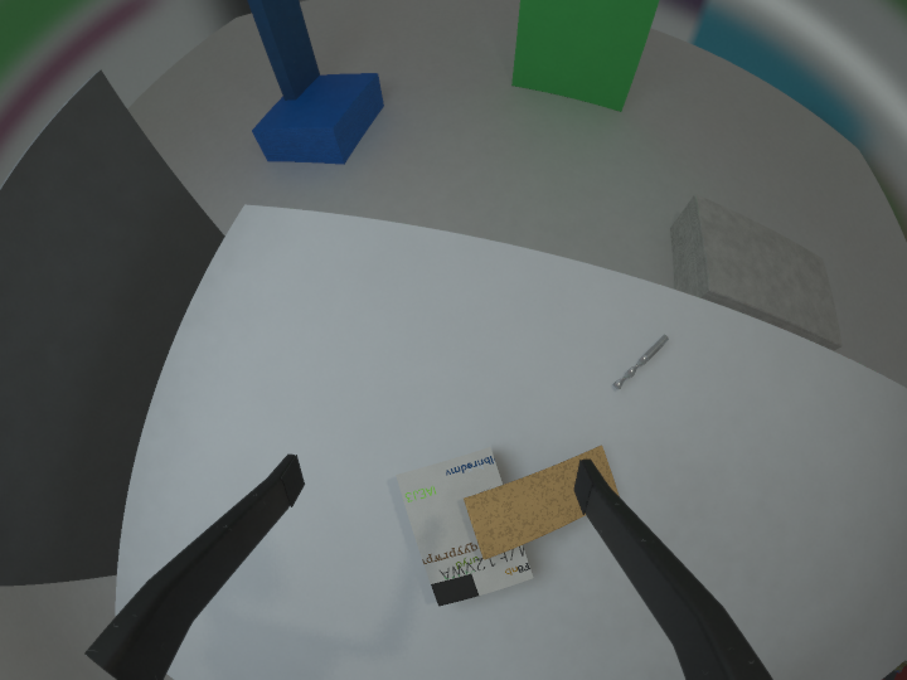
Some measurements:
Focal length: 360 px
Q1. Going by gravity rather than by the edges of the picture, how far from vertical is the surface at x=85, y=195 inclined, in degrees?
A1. 0 degrees

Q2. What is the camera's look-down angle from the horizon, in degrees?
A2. 69 degrees

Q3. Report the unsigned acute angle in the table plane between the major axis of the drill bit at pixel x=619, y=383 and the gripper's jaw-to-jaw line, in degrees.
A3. 37 degrees

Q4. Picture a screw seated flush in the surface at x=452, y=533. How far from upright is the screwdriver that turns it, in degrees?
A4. 0 degrees

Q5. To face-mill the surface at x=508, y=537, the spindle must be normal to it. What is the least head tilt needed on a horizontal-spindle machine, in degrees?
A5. 76 degrees

